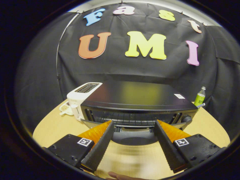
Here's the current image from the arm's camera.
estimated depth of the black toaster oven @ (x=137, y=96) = 217 millimetres
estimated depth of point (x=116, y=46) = 551 millimetres
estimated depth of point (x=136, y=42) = 526 millimetres
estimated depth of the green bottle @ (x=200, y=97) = 290 millimetres
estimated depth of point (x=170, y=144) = 54 millimetres
